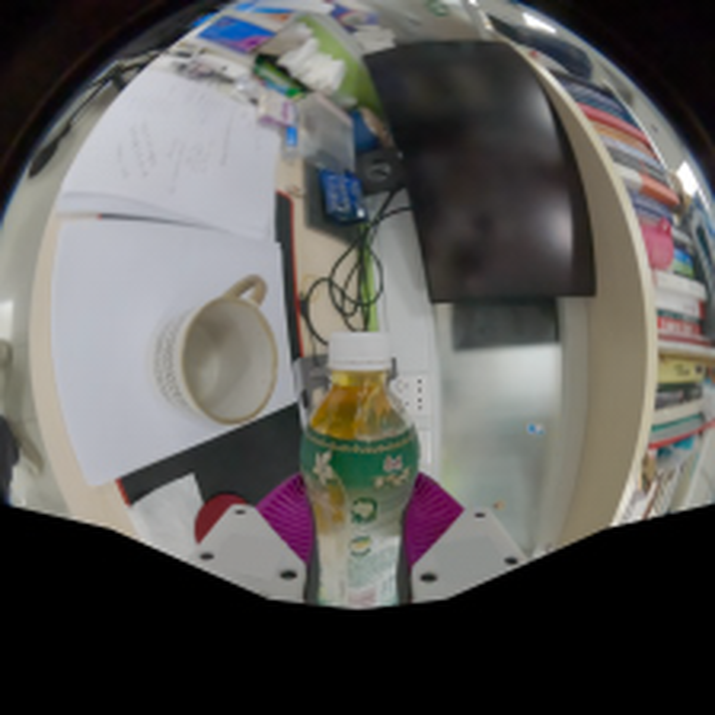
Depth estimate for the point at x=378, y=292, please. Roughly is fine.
56cm
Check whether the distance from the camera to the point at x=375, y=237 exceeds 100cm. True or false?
false
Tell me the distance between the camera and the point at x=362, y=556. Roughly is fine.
11cm
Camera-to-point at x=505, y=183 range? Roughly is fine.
34cm
